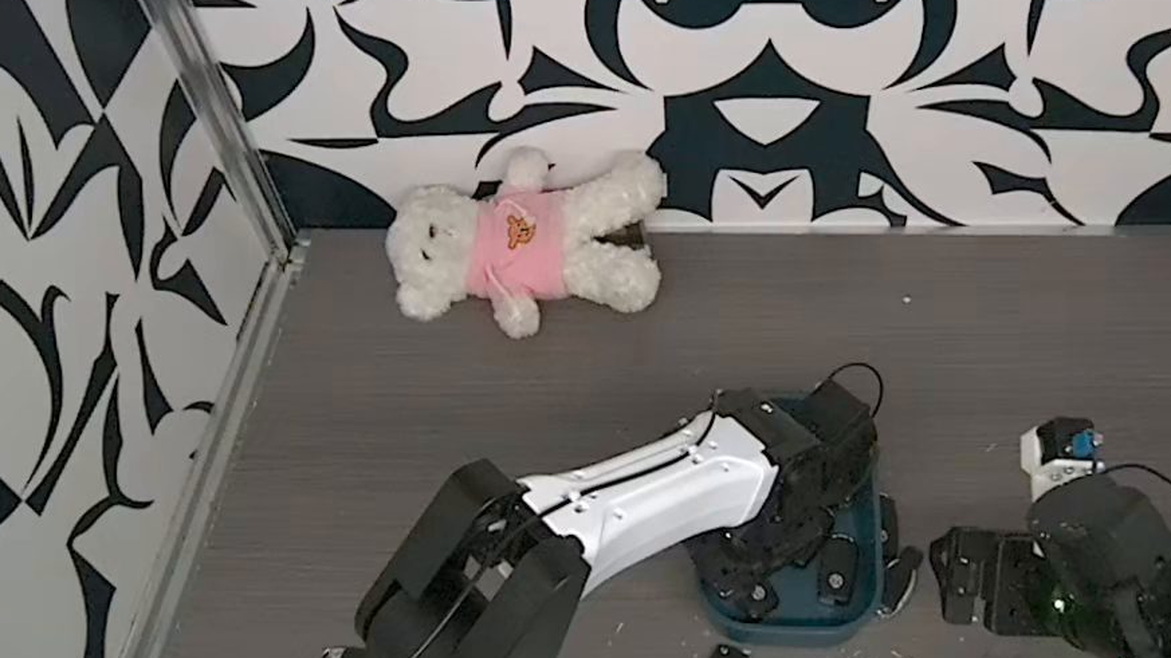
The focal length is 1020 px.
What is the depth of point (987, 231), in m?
1.256
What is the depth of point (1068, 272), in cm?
125.8
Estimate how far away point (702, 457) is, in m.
0.617
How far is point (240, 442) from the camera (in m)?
1.043
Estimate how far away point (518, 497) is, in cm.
53.5
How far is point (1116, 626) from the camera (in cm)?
58.7
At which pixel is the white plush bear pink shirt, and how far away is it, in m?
(518, 247), 1.103 m
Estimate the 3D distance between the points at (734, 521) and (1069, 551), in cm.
20.2
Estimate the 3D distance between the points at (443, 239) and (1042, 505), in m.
0.715
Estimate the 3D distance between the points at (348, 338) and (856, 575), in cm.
60.3
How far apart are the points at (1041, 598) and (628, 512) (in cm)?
28.8
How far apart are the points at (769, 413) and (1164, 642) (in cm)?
27.6
